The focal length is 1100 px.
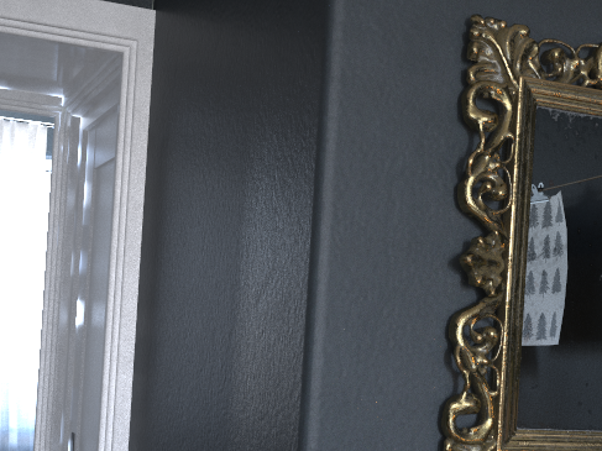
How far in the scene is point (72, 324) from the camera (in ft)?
11.4

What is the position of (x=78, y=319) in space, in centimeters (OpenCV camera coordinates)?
(-70, 29, 344)

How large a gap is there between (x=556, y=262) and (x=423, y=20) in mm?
440

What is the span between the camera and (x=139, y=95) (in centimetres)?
269

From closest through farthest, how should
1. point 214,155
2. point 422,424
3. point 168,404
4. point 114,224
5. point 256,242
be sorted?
point 422,424, point 256,242, point 214,155, point 168,404, point 114,224

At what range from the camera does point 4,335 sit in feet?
22.7

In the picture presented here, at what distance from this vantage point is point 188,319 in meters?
2.23

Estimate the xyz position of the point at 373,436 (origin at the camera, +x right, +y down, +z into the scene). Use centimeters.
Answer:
(11, 32, 165)

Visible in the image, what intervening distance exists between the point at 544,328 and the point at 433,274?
0.21m

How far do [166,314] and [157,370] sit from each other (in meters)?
0.13

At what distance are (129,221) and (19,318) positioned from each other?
4.56 m

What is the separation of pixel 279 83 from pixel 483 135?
361 millimetres

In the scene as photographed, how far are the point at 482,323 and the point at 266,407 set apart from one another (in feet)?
1.23

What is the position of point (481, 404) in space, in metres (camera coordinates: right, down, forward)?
(0.28, 0.28, 1.70)

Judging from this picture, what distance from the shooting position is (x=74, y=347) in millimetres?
3459

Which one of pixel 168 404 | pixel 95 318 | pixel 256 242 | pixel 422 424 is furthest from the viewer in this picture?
pixel 95 318

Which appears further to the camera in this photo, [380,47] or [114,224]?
[114,224]

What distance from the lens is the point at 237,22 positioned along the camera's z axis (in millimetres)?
2101

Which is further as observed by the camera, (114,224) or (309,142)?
(114,224)

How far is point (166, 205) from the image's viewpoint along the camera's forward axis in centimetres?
247

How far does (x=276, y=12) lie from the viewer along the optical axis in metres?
1.90

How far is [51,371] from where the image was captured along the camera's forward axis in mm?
3491

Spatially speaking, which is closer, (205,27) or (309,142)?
(309,142)
